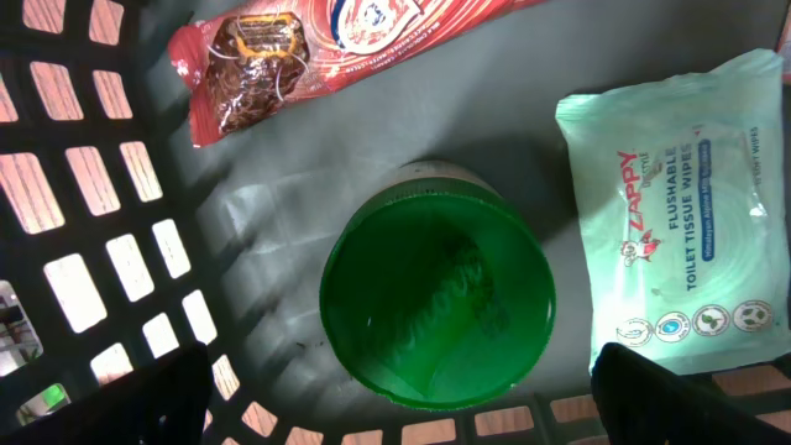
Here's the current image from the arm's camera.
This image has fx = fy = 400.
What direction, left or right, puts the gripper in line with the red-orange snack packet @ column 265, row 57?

left

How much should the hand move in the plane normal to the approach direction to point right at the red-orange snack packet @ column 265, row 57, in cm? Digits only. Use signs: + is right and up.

-5.3, 6.1

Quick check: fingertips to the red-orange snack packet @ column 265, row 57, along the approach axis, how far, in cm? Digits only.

10.3

